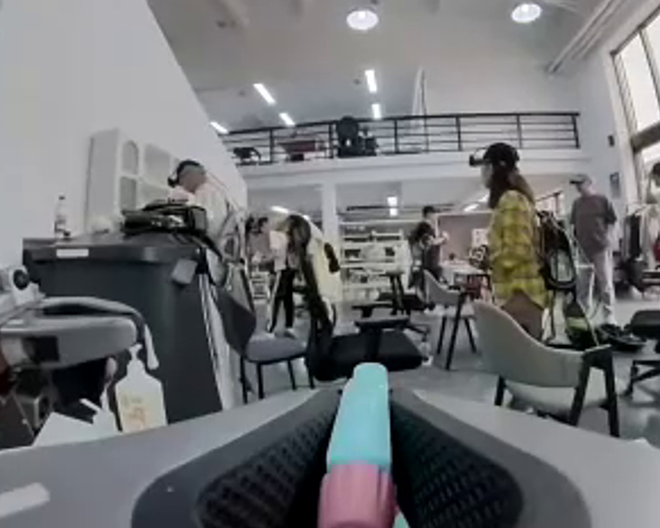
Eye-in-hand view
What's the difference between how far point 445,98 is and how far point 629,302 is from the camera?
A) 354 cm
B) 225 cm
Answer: B)
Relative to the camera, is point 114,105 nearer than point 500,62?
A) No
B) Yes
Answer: B)
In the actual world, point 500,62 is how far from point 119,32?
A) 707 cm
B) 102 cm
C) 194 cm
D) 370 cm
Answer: A)
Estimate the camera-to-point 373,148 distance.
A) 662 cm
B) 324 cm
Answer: A)
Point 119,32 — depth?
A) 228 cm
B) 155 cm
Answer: A)
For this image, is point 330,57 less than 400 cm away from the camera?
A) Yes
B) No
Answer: B)
